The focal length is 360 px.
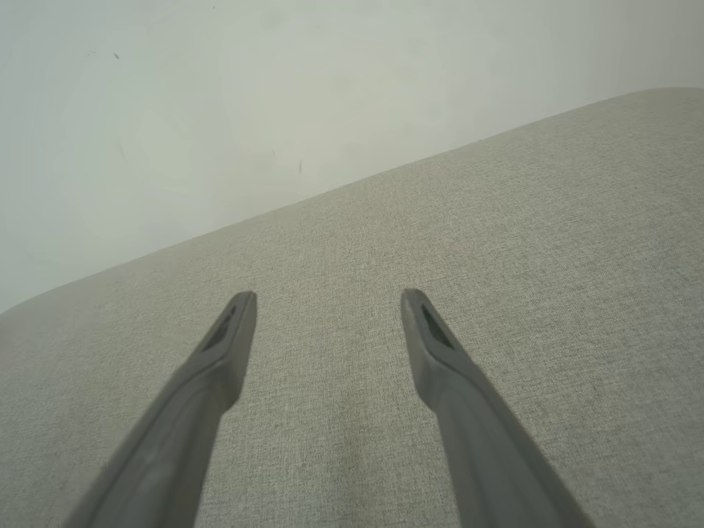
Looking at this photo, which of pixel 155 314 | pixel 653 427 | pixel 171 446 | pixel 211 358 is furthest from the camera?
pixel 155 314

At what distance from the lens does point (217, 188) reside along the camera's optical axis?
0.647 meters

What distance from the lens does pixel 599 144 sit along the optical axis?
31.8 cm

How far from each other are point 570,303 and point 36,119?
0.792m

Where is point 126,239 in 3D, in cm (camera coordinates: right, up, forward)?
(-44.5, 4.9, 69.9)

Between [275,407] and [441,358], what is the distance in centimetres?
14.1

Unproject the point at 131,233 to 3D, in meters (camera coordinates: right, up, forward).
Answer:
(-0.430, 0.060, 0.692)

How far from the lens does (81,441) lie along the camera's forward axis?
220mm

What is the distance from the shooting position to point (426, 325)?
0.093 meters

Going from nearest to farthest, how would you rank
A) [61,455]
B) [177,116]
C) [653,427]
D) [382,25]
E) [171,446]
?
[171,446] < [653,427] < [61,455] < [382,25] < [177,116]

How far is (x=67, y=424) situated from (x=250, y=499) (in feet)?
0.559

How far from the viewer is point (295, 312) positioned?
0.827ft

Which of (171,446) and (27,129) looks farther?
(27,129)

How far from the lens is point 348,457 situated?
162mm

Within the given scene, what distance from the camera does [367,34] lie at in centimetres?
53.0

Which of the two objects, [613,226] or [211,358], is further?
[613,226]

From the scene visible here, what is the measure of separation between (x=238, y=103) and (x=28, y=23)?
1.035ft

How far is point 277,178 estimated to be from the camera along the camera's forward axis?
637mm

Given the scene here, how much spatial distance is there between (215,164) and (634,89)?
67.6 cm

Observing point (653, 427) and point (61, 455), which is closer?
point (653, 427)

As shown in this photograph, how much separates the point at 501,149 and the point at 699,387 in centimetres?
29.3

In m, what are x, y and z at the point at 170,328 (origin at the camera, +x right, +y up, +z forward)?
(-0.150, -0.053, 0.290)

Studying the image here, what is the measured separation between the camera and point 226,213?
0.671 meters
